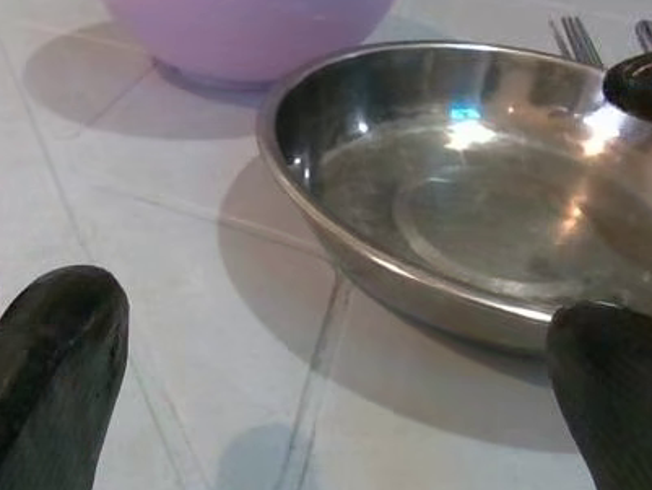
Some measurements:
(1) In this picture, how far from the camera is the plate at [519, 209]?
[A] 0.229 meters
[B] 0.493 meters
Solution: A
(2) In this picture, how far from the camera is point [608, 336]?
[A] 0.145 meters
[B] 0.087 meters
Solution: B
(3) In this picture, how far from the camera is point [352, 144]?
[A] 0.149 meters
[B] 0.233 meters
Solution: B
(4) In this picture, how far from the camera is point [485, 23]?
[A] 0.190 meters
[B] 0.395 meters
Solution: B
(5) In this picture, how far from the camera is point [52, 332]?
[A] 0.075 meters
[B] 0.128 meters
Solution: A
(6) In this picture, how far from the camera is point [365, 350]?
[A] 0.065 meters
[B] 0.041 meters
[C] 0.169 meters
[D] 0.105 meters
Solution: C
